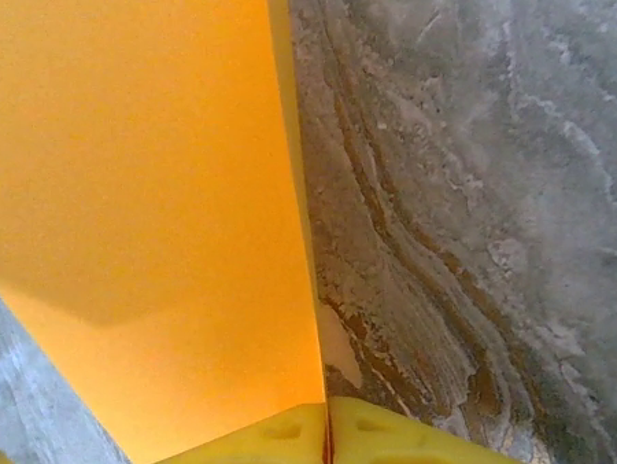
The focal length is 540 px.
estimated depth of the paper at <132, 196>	9.2 centimetres
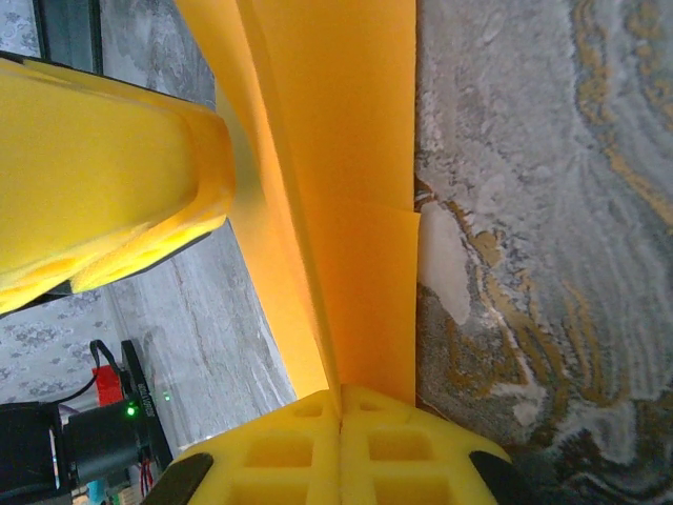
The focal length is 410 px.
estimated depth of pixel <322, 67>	8.4 centimetres
